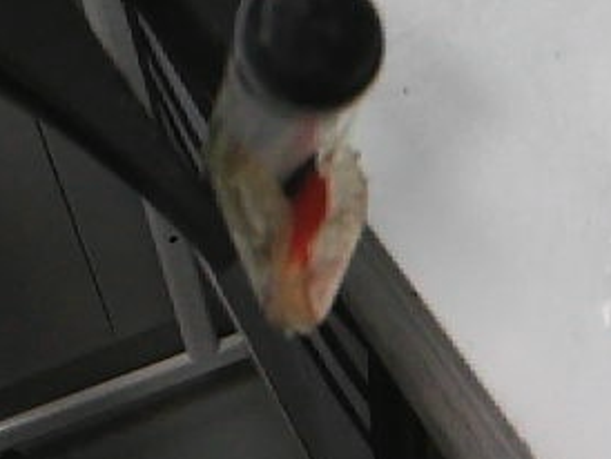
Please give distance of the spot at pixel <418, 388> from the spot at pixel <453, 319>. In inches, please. ~0.9 inches
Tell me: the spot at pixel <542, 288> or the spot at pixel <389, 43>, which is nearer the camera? The spot at pixel <542, 288> is the nearer one.
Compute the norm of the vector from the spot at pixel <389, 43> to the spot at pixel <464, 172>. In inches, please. 2.6 inches or so.
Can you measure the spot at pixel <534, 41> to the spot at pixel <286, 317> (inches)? Around 6.7 inches.
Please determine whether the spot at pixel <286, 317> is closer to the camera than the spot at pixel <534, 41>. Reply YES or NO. YES
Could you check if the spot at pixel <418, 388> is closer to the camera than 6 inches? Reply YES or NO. NO
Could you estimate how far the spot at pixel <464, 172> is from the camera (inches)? It's about 12.5 inches away.
